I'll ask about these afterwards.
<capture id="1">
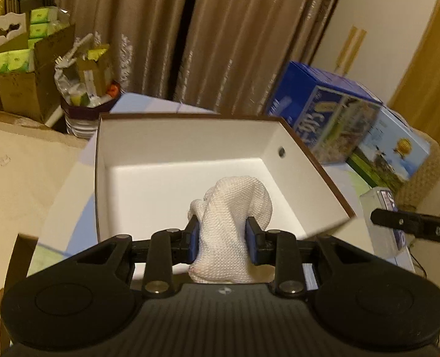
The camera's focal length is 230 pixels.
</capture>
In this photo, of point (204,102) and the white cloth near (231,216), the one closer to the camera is the white cloth near (231,216).
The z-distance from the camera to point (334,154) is 0.55 m.
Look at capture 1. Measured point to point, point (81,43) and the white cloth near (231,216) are 1.08 m apart.
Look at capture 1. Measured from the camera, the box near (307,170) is 0.39 m away.
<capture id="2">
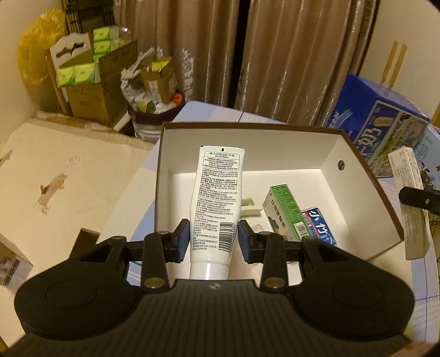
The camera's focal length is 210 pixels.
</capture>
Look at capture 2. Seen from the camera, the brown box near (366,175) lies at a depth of 0.29 m.
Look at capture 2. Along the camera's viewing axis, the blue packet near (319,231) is 0.29 m out.
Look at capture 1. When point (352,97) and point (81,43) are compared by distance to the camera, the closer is point (352,97).
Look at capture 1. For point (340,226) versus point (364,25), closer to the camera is point (340,226).
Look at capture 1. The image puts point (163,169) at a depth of 0.42 m.
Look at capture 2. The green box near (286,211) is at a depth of 0.29 m.
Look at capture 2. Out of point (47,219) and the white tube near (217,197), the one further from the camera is point (47,219).
